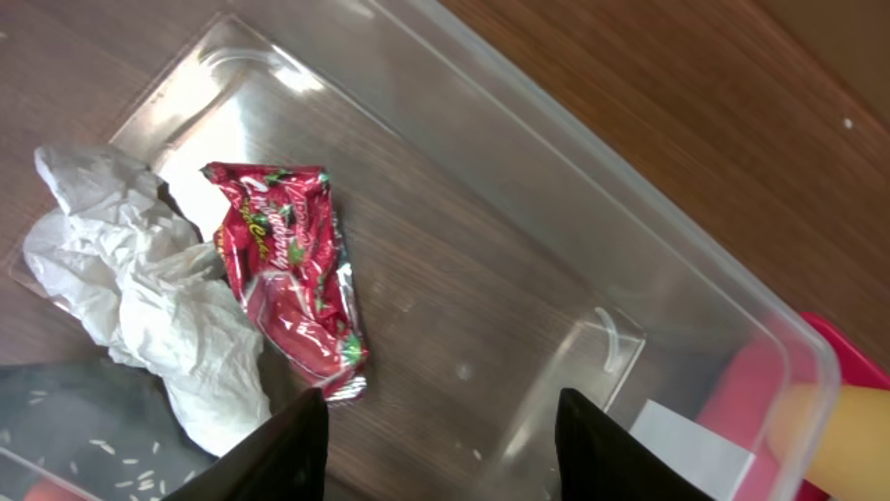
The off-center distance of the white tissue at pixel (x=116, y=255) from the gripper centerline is 5.2in left.
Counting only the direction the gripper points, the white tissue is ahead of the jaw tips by 3.5in.
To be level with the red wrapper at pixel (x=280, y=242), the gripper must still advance 4.6in.
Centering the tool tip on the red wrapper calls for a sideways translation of 3.0in left.
